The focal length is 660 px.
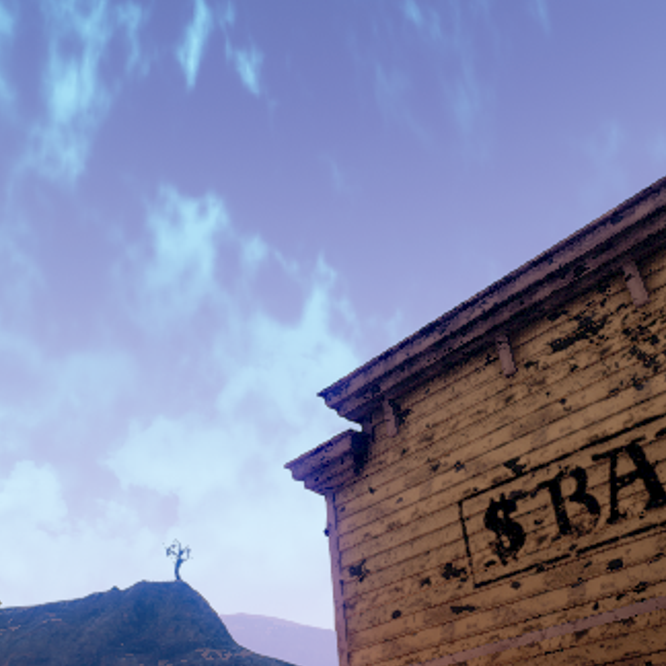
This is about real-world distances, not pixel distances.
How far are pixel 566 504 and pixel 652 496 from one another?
937 millimetres

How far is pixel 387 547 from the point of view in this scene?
8.03 meters

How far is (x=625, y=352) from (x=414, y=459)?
3023mm

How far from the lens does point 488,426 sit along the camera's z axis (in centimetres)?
747

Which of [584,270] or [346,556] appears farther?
[346,556]

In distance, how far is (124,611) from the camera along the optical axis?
194 feet

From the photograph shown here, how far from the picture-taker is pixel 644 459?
5866 mm

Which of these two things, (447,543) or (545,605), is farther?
(447,543)

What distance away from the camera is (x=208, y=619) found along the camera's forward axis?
195ft

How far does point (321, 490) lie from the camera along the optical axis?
9217mm

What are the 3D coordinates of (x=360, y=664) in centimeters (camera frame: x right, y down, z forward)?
(35, 409, 772)

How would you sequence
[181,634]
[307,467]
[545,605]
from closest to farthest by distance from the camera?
[545,605], [307,467], [181,634]

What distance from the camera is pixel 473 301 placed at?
308 inches

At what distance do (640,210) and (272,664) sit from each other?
184 ft

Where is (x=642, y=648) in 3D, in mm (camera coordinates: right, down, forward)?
(2776, 2845, 5249)

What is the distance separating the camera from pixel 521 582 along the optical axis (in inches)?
254

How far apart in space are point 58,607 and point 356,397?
209ft

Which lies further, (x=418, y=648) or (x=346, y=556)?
(x=346, y=556)

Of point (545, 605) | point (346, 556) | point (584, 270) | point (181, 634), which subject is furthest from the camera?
point (181, 634)

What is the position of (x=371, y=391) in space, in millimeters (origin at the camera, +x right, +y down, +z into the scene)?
(567, 828, 8949)

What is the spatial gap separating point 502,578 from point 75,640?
191ft

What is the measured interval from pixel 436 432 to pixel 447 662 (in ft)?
8.87

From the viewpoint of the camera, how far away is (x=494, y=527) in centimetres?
694
